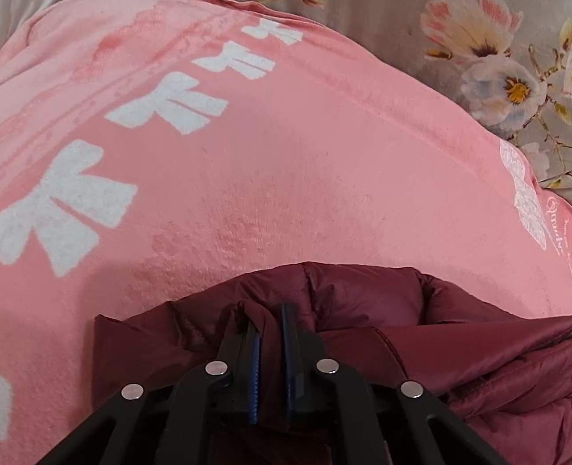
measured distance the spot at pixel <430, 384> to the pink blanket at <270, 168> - 18 cm
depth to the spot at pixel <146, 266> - 13 cm
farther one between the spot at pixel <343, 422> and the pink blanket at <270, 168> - the pink blanket at <270, 168>
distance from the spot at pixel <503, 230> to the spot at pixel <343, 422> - 39 cm
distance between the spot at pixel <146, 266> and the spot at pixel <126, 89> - 21 cm
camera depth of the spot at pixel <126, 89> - 22 cm
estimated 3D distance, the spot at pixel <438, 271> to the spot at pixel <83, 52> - 46 cm
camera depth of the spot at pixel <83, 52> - 22 cm
